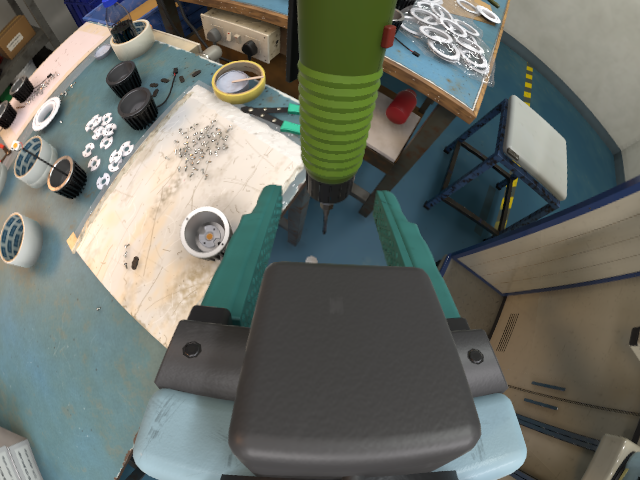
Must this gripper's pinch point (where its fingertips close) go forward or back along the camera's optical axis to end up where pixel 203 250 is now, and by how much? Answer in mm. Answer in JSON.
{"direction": "forward", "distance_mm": 150}

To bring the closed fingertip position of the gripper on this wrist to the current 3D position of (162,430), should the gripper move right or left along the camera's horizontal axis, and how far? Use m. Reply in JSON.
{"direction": "left", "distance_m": 0.035}

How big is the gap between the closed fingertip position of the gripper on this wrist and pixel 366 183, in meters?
1.108

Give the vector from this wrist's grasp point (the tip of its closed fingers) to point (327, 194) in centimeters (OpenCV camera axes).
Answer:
(-0.1, -0.4, 0.6)

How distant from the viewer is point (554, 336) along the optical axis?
0.629m

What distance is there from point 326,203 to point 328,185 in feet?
0.058

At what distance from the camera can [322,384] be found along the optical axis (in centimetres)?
3.1

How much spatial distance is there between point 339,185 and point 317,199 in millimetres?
20

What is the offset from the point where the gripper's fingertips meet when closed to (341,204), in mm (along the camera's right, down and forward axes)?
(87, -128, 1027)

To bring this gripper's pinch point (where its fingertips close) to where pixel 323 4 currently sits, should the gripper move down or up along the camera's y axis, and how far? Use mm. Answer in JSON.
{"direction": "up", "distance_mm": 60}

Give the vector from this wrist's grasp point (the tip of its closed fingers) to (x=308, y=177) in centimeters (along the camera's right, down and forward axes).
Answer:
(-1.2, -1.5, 0.6)

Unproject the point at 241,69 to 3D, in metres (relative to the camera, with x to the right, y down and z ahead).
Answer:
(-0.135, -0.293, 0.411)

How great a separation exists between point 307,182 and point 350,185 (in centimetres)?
2.8

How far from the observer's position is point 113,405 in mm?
273

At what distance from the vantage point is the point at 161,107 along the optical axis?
382 mm

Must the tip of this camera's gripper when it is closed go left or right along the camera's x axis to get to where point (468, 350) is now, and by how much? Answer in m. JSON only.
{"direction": "right", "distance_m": 0.031}

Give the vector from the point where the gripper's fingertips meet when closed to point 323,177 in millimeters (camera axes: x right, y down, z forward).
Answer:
(-3, -11, -10)

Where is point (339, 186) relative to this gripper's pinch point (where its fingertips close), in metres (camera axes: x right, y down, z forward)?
(0.007, -0.008, 0.001)

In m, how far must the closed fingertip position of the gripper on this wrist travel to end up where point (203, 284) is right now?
0.234

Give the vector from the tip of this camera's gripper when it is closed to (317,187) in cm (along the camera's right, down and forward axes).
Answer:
(-0.7, -0.8, 0.4)
